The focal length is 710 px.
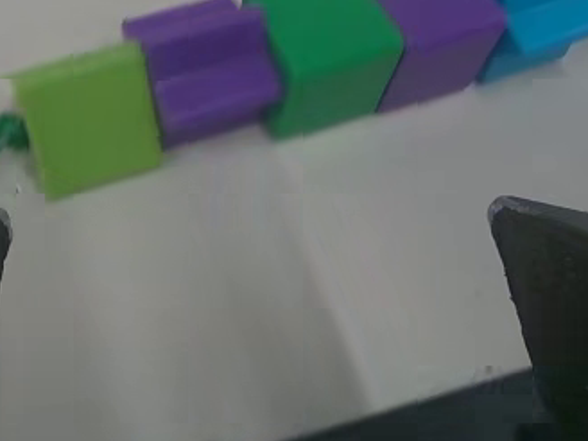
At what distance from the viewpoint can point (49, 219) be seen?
184mm

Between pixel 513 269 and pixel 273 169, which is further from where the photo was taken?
pixel 273 169

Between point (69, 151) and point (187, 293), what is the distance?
49 millimetres

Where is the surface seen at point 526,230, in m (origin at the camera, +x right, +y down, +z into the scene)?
(0.030, 0.001, 0.099)

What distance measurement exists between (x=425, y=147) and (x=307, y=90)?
4.3 centimetres

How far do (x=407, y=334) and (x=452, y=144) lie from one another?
2.40 inches

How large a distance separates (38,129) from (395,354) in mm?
107

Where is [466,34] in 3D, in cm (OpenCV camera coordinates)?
(4.7, -5.1, 19.8)

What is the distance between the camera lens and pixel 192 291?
0.600 ft

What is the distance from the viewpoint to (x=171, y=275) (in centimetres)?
18.4

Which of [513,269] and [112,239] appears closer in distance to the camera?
[513,269]

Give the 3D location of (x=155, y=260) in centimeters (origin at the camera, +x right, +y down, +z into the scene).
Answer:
(-3.7, 1.1, 18.4)

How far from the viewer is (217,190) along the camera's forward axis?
19.7cm

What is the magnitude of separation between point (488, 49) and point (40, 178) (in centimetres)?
13.2

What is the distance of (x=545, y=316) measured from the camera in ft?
0.311

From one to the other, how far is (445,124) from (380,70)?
3.3 centimetres

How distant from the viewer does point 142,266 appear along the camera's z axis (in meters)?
0.183

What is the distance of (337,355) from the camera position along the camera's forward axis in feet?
0.598

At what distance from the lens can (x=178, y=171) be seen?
7.77 inches

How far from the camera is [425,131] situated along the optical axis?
0.217m
